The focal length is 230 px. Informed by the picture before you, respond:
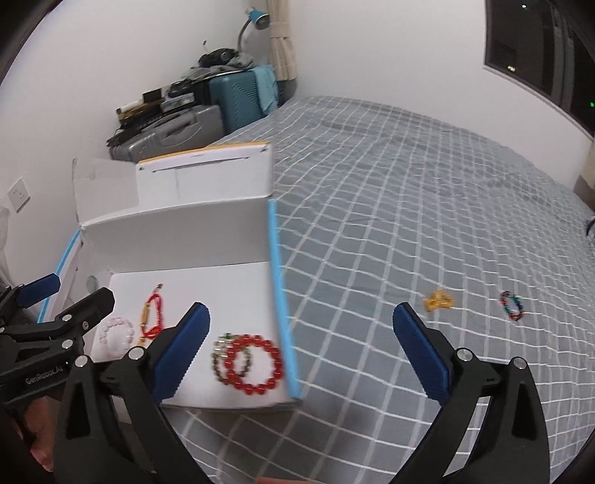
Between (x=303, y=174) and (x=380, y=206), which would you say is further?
(x=303, y=174)

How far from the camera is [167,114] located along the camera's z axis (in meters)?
0.674

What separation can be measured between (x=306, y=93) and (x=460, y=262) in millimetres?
1170

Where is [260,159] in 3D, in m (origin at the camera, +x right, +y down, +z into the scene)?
(-0.098, -0.185, 0.483)

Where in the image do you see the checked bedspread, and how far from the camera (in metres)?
[409, 185], 0.565 metres

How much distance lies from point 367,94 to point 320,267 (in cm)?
102.9

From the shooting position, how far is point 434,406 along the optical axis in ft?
0.641

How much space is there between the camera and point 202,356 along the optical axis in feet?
0.806

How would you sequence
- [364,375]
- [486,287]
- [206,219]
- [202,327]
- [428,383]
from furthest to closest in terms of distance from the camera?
[486,287] → [206,219] → [364,375] → [202,327] → [428,383]

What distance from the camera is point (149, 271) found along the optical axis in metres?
0.333

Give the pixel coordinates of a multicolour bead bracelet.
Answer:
(513, 305)

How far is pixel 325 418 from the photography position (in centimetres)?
19.7

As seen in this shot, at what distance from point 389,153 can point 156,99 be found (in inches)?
35.78

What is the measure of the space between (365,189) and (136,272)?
0.526m

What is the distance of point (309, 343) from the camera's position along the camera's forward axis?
0.875ft

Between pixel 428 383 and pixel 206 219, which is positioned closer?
pixel 428 383

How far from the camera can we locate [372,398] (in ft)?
0.700

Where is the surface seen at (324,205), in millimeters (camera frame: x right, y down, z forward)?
(43, -77, 473)

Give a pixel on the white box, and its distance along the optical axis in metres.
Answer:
(193, 238), 0.305 metres

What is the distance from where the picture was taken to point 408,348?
0.089m
